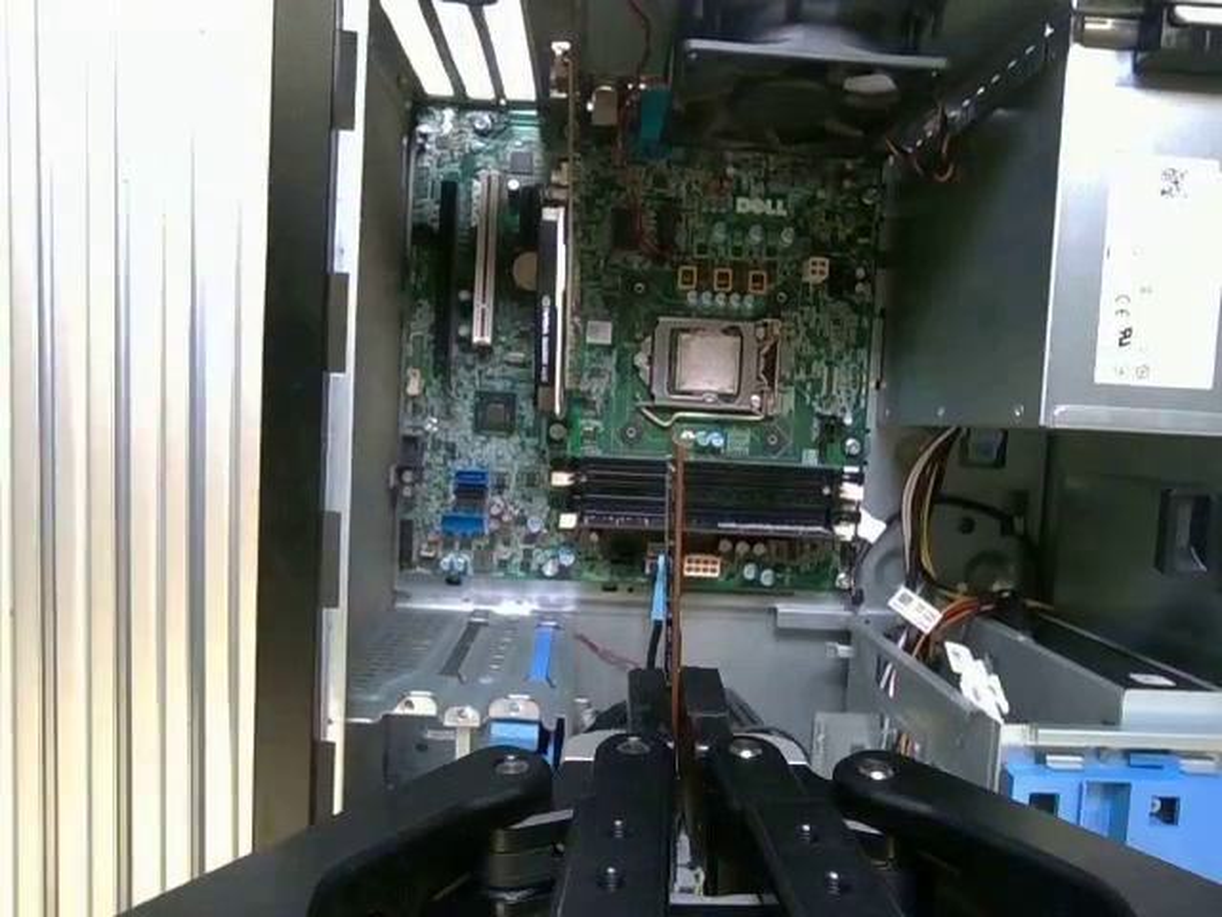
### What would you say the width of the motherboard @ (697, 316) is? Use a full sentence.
The real-world width of the motherboard @ (697, 316) is close to 24.5 centimetres.

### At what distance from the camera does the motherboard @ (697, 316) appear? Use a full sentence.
Looking through the camera, the motherboard @ (697, 316) is about 39.4 centimetres away.

